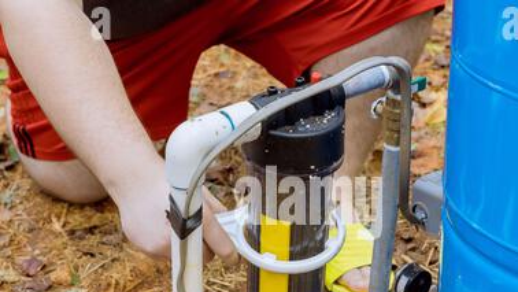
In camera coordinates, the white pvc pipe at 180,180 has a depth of 5.4 feet.
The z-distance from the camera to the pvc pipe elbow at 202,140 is 5.4 feet.
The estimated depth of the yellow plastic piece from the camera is 6.1 feet.
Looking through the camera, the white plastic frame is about 6.0 feet away.
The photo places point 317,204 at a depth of 6.0 feet.
